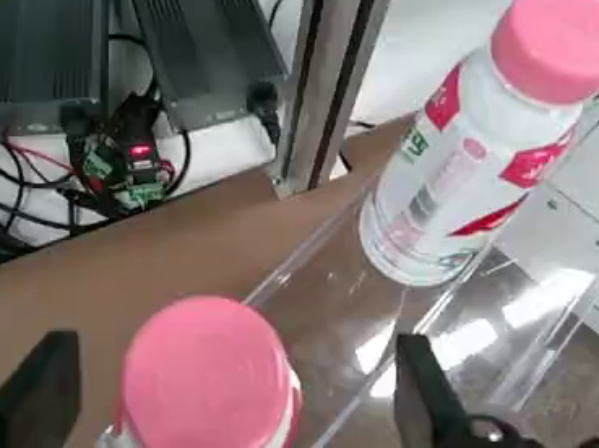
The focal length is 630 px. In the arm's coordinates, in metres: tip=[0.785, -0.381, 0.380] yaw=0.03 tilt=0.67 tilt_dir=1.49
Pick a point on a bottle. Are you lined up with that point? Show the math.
Bottle: pixel (486, 137)
Where the gripper would land if it went straight down: (240, 349)
Error right in the image ≈ 0.086 m
Error up in the image ≈ 0.082 m
Image right, in the arm's axes = (cos(yaw), sin(yaw)) = (cos(0.03), sin(0.03)) = (1.000, 0.030)
Image up, in the arm's axes = (-sin(yaw), cos(yaw)) = (-0.030, 1.000)
Move = error right × image right + error up × image up = 0.086 × (1.000, 0.030) + 0.082 × (-0.030, 1.000) = (0.084, 0.085) m
Target = tip + move = (0.785, -0.381) + (0.084, 0.085) = (0.869, -0.296) m
Length of the move = √(0.084² + 0.085²) = 0.120 m
Lined up (within 0.02 m)? 0.120 ≥ 0.02, so no
